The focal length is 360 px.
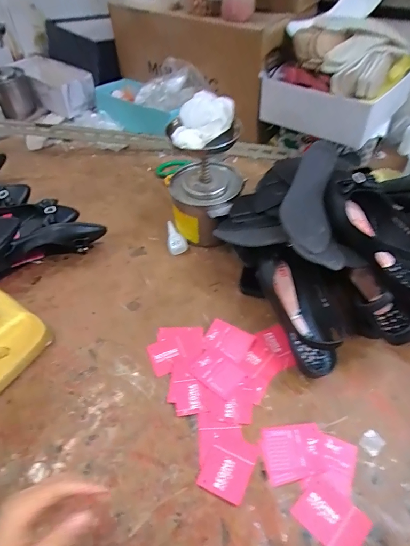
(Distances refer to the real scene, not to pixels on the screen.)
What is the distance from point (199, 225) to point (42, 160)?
0.61m

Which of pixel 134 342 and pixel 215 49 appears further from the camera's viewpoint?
pixel 215 49

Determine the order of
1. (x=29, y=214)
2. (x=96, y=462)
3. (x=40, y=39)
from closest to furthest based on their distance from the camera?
(x=96, y=462)
(x=29, y=214)
(x=40, y=39)

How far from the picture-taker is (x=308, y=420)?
1.599 ft

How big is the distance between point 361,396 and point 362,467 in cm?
9.3

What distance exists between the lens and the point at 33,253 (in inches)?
26.84

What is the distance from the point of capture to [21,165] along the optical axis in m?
1.05

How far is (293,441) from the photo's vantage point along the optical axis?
46.8 centimetres

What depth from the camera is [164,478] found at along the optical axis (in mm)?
448

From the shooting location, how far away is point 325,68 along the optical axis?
753mm

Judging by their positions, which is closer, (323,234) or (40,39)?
(323,234)

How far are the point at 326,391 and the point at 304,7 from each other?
861 mm

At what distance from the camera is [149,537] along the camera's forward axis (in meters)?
0.41

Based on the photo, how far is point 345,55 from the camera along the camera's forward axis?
28.54 inches

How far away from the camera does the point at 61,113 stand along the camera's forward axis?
121.7 cm

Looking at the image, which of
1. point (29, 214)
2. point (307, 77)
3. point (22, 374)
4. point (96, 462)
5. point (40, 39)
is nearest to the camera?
point (96, 462)

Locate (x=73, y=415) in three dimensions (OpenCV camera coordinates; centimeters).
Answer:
(-18.6, 20.1, 51.4)

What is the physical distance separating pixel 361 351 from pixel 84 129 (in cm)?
85.1

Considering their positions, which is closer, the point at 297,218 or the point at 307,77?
the point at 297,218

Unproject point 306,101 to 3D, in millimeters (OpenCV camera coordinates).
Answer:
(229, -388, 819)

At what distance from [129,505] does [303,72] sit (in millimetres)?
910

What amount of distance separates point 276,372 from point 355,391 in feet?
0.37

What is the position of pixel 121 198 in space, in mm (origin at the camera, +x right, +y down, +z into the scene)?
(-196, -174, 849)
